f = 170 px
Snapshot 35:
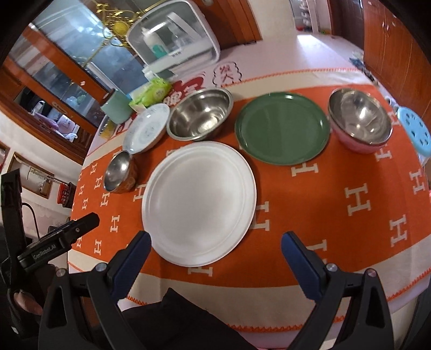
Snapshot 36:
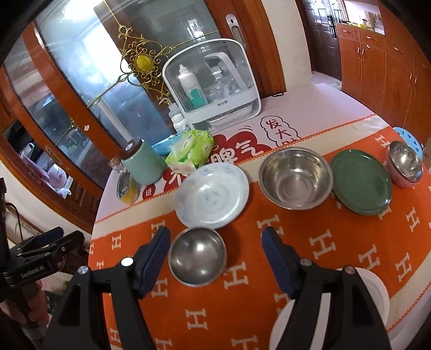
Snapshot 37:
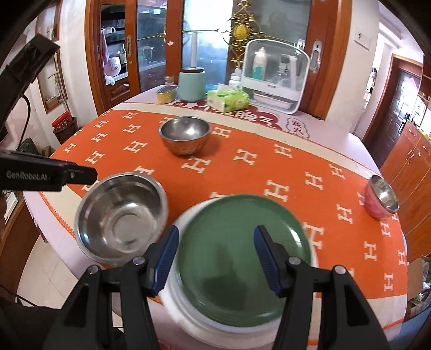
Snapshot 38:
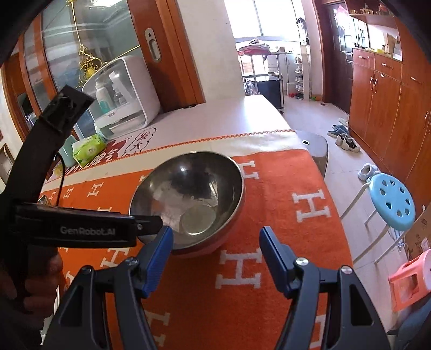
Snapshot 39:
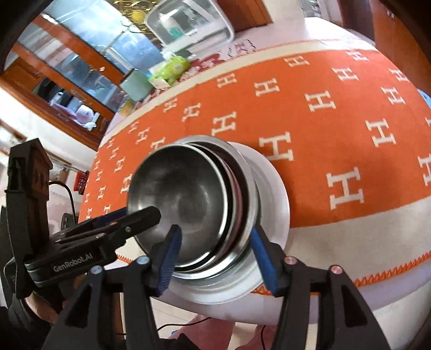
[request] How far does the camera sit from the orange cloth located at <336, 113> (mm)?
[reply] I'd estimate 183 mm.
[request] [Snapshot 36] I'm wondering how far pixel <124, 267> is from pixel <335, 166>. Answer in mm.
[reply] approx 415 mm
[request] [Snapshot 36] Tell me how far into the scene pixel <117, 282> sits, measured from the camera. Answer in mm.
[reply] 58 mm.
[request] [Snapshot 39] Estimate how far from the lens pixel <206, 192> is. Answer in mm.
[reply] It's about 143 mm away.
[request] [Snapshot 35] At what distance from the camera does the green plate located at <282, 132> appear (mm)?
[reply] About 277 mm.
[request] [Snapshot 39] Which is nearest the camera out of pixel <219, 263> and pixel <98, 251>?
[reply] Pixel <98, 251> is in front.
